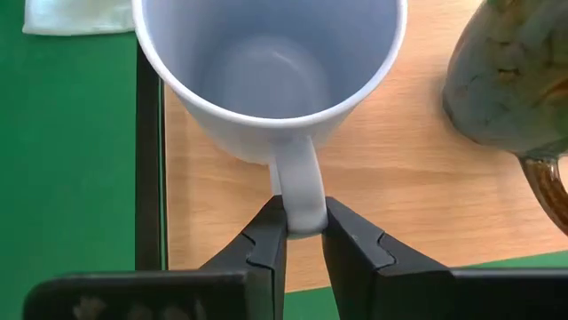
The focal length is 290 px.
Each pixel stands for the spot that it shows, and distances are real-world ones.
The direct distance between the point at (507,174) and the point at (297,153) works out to 16.5 cm.
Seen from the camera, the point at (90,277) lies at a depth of 3.4 cm.
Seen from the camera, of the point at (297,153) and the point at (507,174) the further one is the point at (507,174).
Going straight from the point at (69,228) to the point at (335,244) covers 32.1 cm.
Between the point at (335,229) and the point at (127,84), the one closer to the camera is the point at (335,229).
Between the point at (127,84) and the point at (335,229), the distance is 34.4 cm.
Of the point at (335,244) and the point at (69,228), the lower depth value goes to the point at (335,244).
